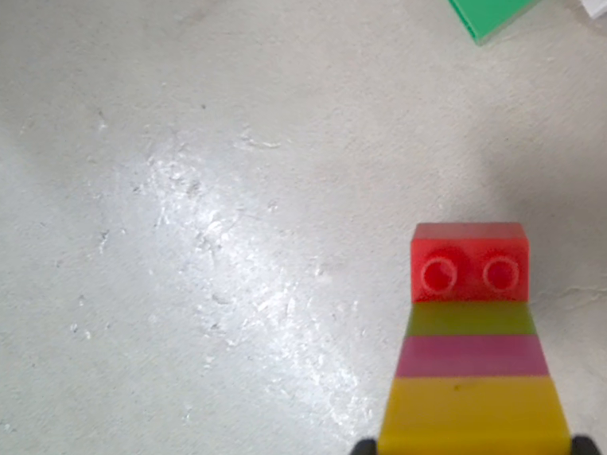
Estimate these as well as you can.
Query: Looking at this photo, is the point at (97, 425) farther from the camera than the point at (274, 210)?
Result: Yes
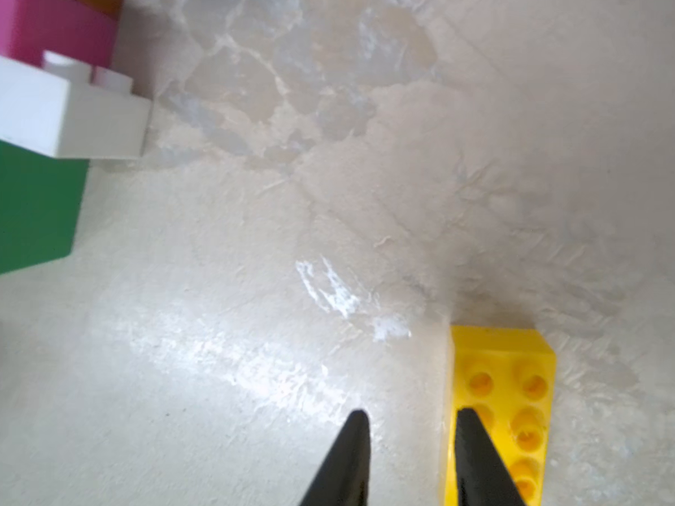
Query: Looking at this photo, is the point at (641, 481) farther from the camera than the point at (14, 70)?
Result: Yes
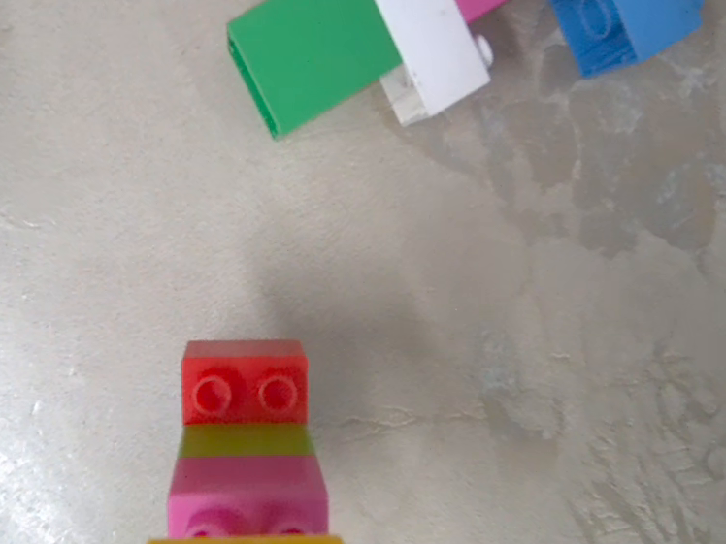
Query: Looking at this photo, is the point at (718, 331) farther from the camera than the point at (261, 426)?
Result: Yes
